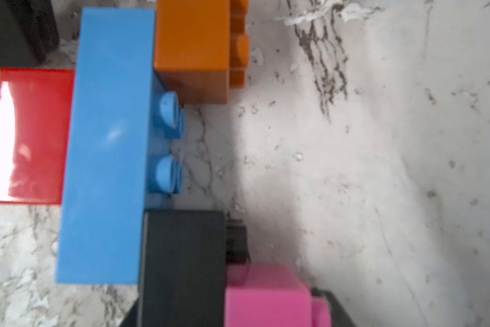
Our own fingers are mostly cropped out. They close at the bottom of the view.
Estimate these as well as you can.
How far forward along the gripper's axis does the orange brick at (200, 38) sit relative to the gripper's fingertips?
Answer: 1.9 centimeters
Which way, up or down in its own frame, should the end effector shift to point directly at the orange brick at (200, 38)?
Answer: up
